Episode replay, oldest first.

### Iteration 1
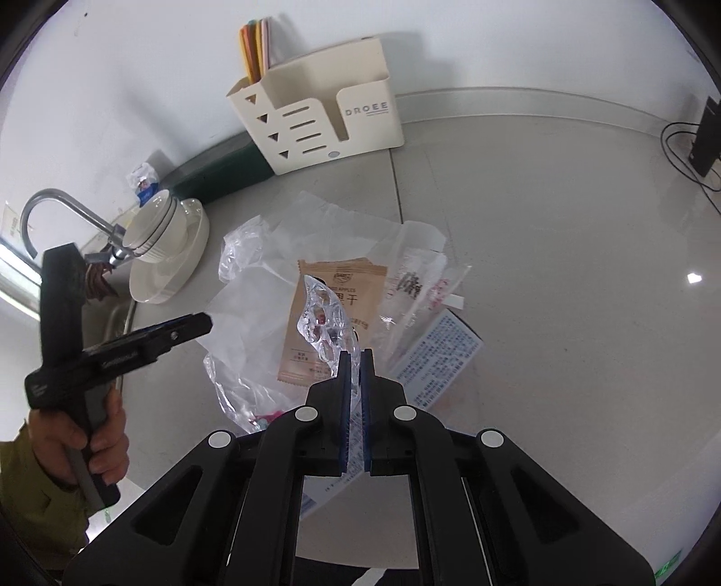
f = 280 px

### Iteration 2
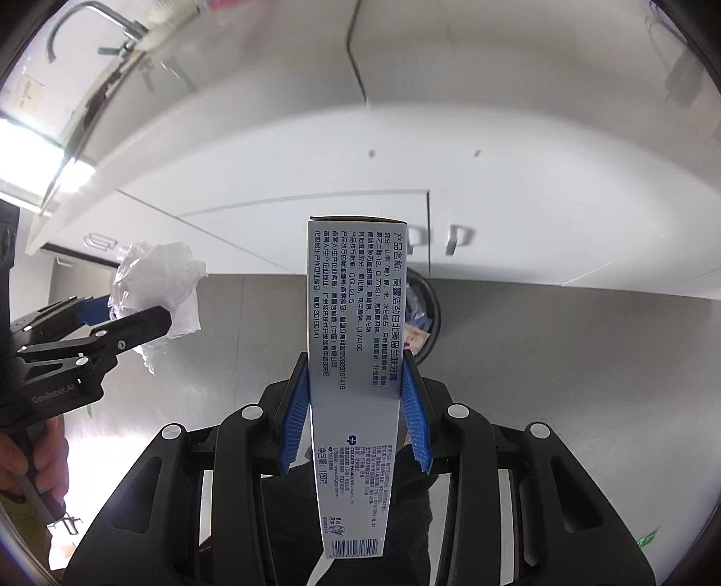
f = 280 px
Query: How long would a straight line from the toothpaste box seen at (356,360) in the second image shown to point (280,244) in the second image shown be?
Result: ~464 millimeters
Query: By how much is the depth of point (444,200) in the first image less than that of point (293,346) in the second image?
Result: 607 millimeters
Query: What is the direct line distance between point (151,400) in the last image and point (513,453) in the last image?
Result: ~1584 millimeters
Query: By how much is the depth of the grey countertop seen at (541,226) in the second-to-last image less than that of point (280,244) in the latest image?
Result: 270 millimeters
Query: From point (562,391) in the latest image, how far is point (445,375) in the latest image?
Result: ~408 millimeters
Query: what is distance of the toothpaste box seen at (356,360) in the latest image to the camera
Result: ~110 millimeters
